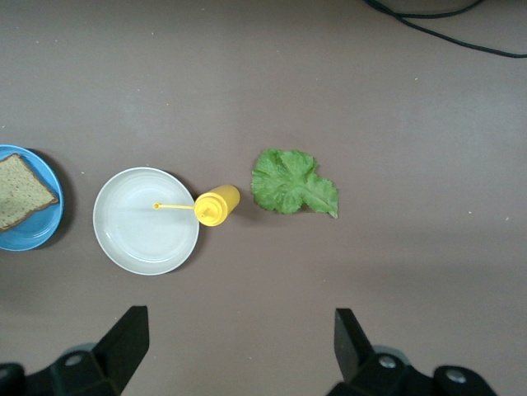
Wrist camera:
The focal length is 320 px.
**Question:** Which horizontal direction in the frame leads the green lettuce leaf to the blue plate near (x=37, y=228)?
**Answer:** left

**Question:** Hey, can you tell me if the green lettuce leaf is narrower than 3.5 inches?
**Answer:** nope

